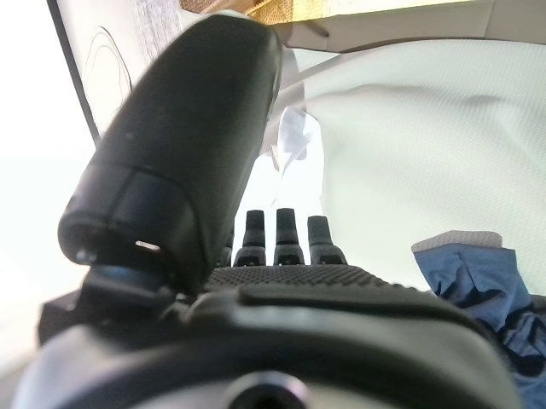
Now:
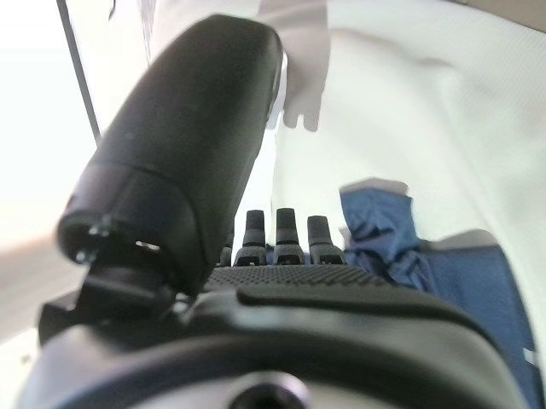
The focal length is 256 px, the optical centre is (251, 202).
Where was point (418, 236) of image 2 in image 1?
[529, 292]
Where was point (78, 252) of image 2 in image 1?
on the gripper
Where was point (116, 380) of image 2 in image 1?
on the gripper
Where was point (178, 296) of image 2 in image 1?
on the gripper
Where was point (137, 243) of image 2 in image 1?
on the gripper
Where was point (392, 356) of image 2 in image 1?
on the gripper
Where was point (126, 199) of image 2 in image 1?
on the gripper
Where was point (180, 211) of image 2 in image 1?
on the gripper
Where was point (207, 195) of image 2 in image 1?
on the gripper
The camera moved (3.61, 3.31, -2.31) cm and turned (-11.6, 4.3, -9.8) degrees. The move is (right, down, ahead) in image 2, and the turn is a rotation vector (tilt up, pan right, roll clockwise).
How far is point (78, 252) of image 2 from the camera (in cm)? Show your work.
In image 1: it moves with the camera, so can't triangulate
Depth ≈ 5.4 cm
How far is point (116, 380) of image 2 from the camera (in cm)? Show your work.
In image 1: it moves with the camera, so can't triangulate
Depth ≈ 4.9 cm
